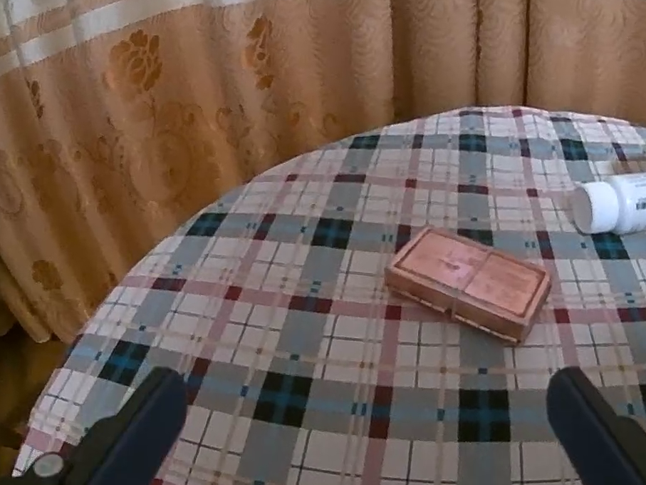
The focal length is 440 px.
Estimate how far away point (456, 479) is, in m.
0.14
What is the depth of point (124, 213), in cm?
61.3
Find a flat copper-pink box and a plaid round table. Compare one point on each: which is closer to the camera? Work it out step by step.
Flat copper-pink box: pixel (468, 283), depth ≈ 19.5 cm
Plaid round table: pixel (350, 473), depth ≈ 14.7 cm
Compare the depths: 14.7 < 19.5
Answer: plaid round table
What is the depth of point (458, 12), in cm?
36.1
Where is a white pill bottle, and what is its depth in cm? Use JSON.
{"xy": [621, 204], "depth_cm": 21.5}
